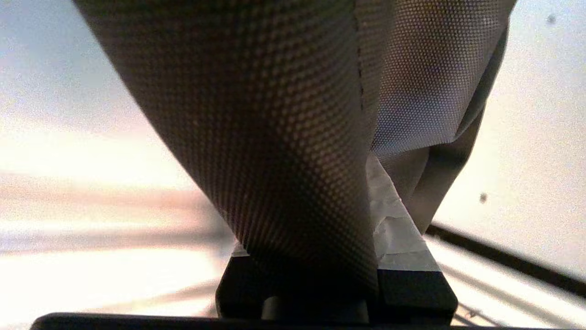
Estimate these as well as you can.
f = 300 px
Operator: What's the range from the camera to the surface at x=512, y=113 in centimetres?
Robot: 51
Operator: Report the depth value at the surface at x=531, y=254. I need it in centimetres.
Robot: 46
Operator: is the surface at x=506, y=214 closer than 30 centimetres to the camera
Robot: Nope.
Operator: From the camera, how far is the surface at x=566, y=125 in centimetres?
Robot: 46
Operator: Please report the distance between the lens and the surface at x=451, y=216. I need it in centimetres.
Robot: 54
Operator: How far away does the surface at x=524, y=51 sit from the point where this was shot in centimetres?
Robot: 50
